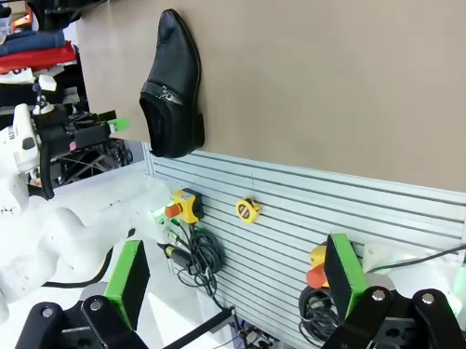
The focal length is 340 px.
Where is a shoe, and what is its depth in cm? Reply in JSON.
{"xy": [171, 87], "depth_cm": 58.2}
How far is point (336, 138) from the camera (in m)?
0.436
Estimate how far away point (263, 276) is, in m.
0.856
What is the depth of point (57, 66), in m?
1.787
